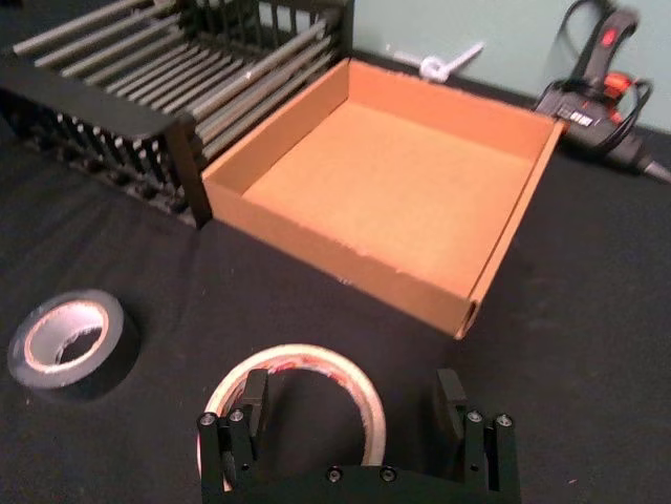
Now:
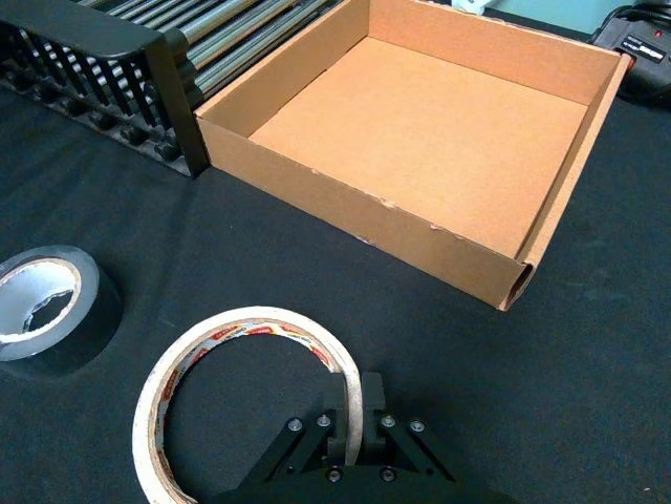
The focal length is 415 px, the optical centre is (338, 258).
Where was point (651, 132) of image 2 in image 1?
[585, 185]
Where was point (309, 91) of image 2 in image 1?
[297, 151]
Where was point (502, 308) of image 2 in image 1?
[459, 336]
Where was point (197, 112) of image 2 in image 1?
[203, 175]
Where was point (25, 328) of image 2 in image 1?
[57, 360]
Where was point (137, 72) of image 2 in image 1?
[154, 145]
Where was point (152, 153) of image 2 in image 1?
[162, 207]
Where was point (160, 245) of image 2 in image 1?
[171, 287]
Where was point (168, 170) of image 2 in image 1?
[176, 221]
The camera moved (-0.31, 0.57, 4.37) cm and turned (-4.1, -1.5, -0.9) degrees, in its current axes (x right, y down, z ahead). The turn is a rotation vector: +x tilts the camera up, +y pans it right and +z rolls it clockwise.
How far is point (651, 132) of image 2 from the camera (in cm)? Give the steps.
Same point in image 1: (585, 185)
Lens distortion: small
Corrected for the turn = (585, 185) rotated by (4.1, 1.5, 0.9) degrees = (605, 157)
Disparity in x = 605 - 651 = -46 px
Pixels from centre = 605 - 338 = 267 px
Depth = (focal length × move right - pixels from centre × move ahead) / disparity = (415 × (-0.31) - 267 × 4.37) / (-46) = (-128.65 - 1166.79) / (-46) = -1295.44 / (-46) = 28.2 cm
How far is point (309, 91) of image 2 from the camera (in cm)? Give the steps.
Same point in image 1: (297, 151)
Lens distortion: small
Corrected for the turn = (297, 151) rotated by (4.1, 1.5, 0.9) degrees = (309, 118)
Disparity in y = 118 - 91 = 27 px
Pixels from centre = 118 - 258 = -140 px
Depth = (focal length × move down - pixels from centre × move ahead) / disparity = (415 × 0.57 - (-140) × 4.37) / 27 = (236.55 - (-611.8)) / 27 = 848.35 / 27 = 31.4 cm
